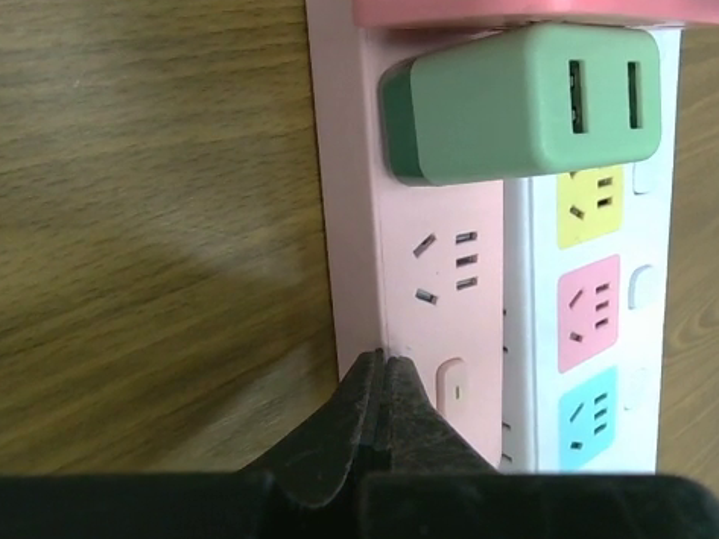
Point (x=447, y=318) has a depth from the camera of 6 inches.
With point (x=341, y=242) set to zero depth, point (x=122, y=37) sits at -1 inch.
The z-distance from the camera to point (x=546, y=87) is 4 inches.
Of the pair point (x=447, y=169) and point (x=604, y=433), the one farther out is point (x=604, y=433).
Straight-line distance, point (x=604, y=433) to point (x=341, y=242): 5 inches.
